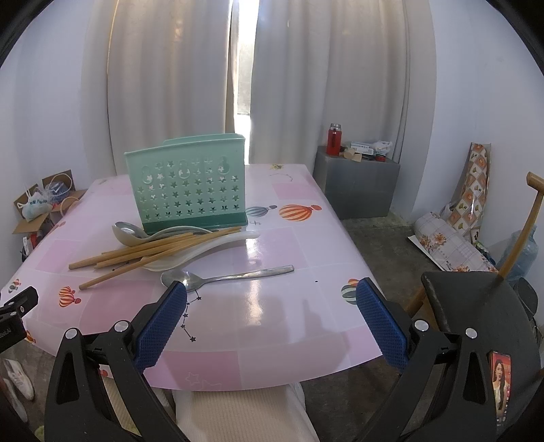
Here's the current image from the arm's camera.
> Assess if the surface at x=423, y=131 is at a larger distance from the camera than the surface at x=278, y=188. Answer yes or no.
yes
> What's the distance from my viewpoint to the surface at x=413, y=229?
roughly 122.2 centimetres
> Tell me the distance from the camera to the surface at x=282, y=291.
roughly 23.3 centimetres
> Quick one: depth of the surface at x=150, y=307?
roughly 7.9 centimetres
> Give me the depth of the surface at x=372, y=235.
roughly 115.9 centimetres
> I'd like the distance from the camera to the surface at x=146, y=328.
roughly 6.5 centimetres
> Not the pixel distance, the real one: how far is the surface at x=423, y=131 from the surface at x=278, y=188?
roughly 119.1 centimetres
